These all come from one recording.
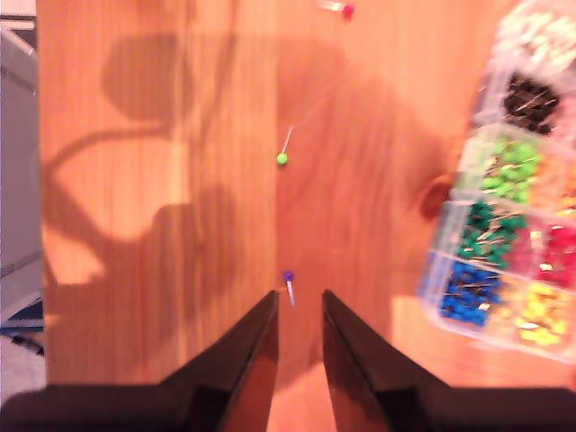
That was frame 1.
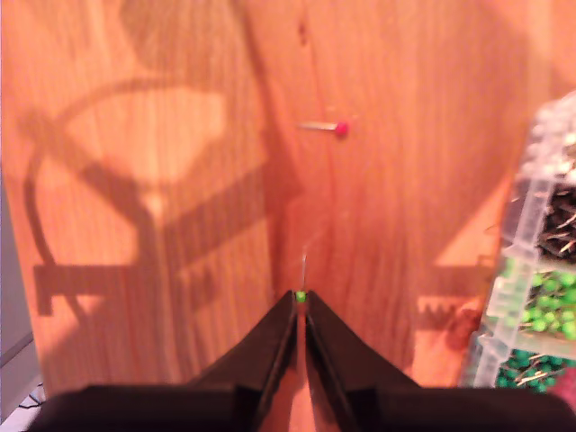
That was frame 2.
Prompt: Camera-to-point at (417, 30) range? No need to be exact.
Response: 5 inches

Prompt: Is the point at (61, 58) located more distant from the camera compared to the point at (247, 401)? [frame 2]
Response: Yes

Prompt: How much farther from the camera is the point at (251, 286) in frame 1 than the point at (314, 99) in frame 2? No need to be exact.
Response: 1 inch

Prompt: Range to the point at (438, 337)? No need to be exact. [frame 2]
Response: 6 inches

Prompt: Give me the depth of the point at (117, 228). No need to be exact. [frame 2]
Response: 5 inches

